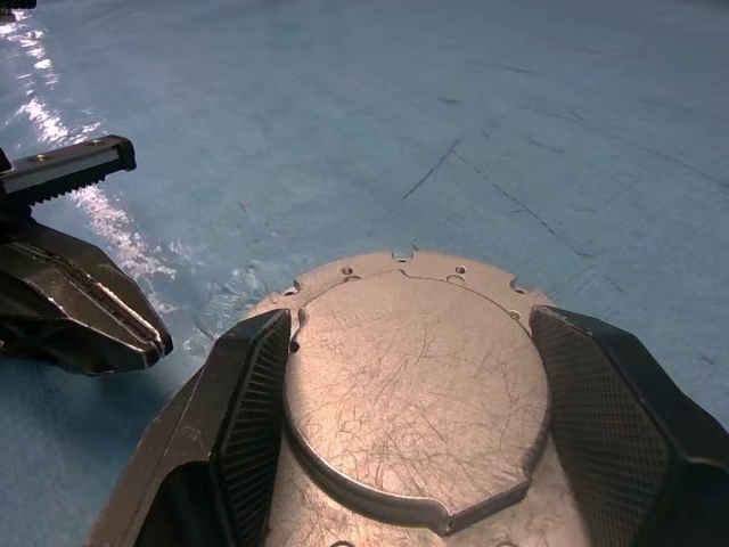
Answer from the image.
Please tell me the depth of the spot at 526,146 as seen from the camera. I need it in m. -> The depth is 0.242 m.
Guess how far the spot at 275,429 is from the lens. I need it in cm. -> The depth is 8.7 cm.
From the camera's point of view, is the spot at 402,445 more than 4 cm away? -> yes
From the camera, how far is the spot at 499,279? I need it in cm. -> That's 12.2 cm.
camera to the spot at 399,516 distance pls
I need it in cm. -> Its depth is about 7.7 cm.
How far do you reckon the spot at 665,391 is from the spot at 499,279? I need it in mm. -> Roughly 57 mm.
